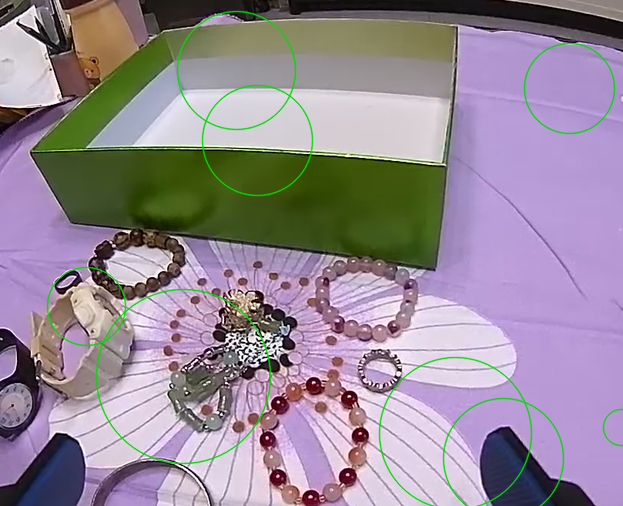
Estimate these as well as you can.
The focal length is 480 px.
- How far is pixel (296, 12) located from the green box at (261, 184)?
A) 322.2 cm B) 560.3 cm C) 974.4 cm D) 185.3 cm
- D) 185.3 cm
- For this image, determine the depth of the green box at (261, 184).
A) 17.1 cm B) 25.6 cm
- B) 25.6 cm
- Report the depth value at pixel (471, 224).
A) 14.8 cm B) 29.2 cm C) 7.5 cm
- B) 29.2 cm
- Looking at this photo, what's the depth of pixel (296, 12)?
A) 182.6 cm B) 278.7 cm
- A) 182.6 cm
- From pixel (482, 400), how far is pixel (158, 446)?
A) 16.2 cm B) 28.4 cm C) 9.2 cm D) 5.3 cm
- A) 16.2 cm
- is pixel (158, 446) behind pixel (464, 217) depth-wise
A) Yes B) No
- B) No
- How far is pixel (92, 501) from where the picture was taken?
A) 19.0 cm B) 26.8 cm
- A) 19.0 cm
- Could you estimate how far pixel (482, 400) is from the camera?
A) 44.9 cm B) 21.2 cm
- B) 21.2 cm
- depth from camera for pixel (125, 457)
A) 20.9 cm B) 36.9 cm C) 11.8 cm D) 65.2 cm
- A) 20.9 cm
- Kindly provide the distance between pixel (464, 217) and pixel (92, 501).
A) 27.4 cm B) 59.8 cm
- A) 27.4 cm
